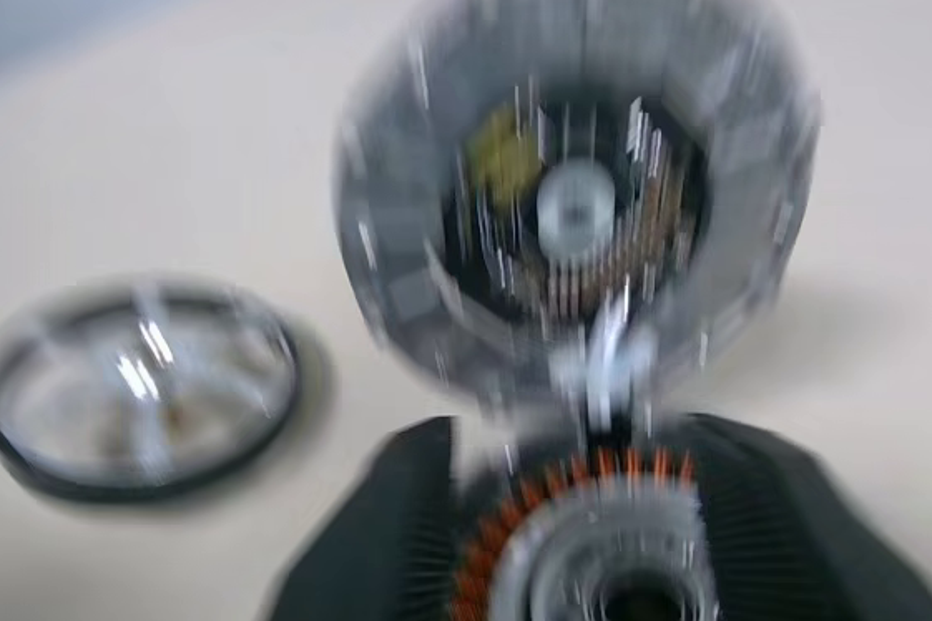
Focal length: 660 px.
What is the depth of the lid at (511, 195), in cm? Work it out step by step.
Actual span ≈ 9.2 cm
Edge pixels: (338, 195), (806, 195)
Span in pixels = 806 - 338 = 468 px
Distance = focal length × actual span / span in pixels = 660 × 9.2 / 468 = 13.0 cm
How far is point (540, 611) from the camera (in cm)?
12.6
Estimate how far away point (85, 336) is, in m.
0.20
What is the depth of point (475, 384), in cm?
14.0
